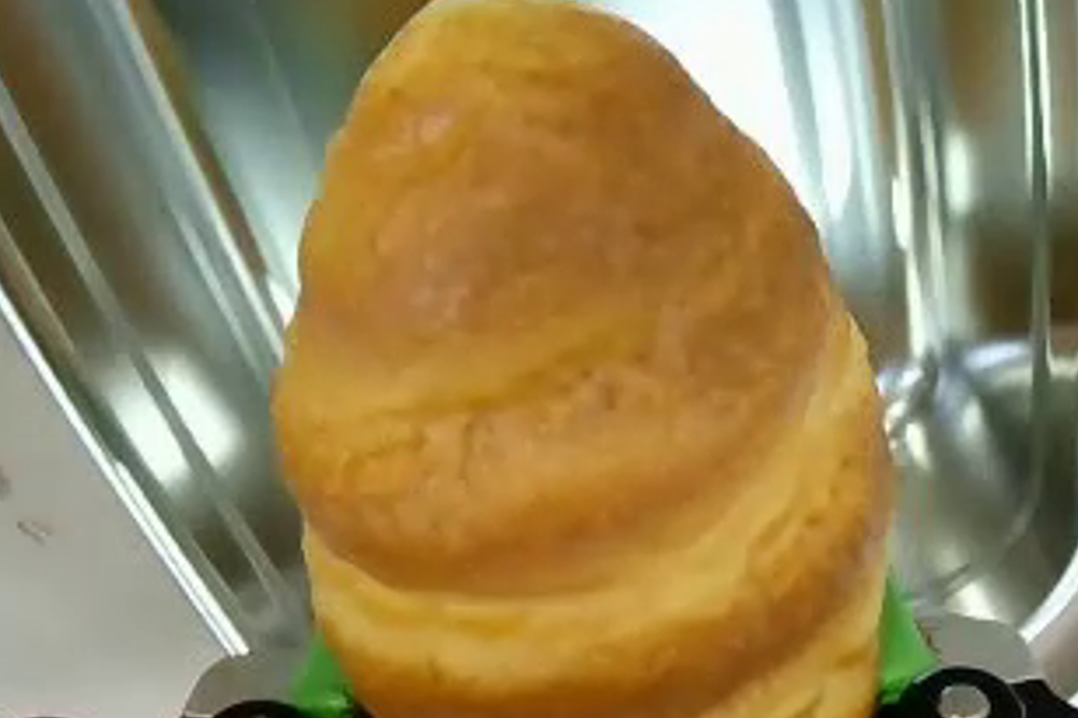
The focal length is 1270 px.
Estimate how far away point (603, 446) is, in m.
0.090
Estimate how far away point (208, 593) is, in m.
0.161
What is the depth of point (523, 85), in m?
0.093
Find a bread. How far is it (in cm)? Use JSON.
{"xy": [586, 460], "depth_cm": 9.0}
